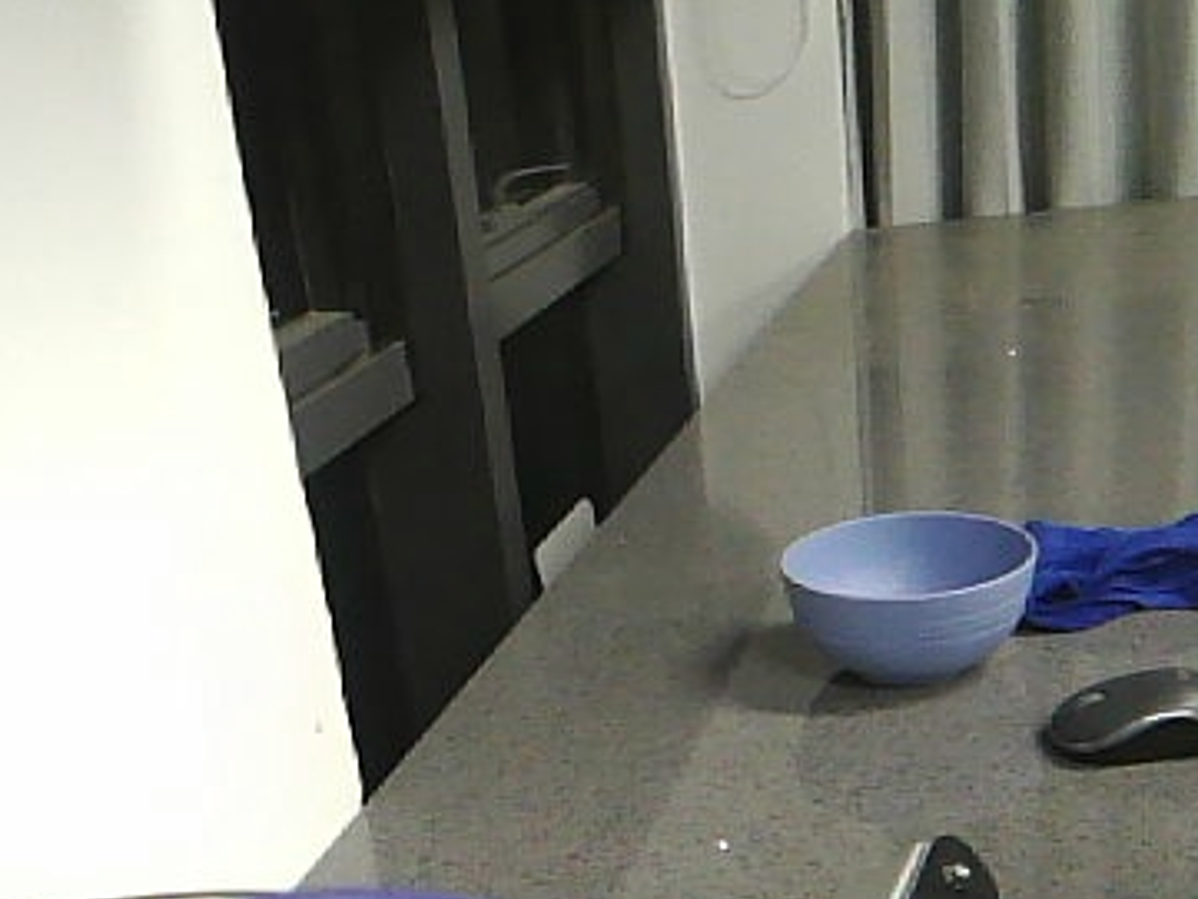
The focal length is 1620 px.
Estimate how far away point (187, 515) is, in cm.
76.1
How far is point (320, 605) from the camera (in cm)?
88.8
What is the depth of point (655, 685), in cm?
101.8
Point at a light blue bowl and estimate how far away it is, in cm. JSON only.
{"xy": [874, 608], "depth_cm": 91.2}
